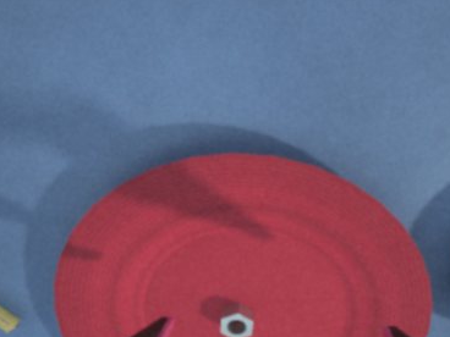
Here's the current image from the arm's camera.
The straight-line distance between the gripper tips and the nut located at (235, 327) is 59 mm.
The straight-line distance between the gripper tips and the plate located at (256, 258) is 45 mm.
The straight-line distance between the gripper tips and pixel (67, 309) is 129 mm.
The straight-line distance between the gripper tips and pixel (207, 307) is 65 mm.
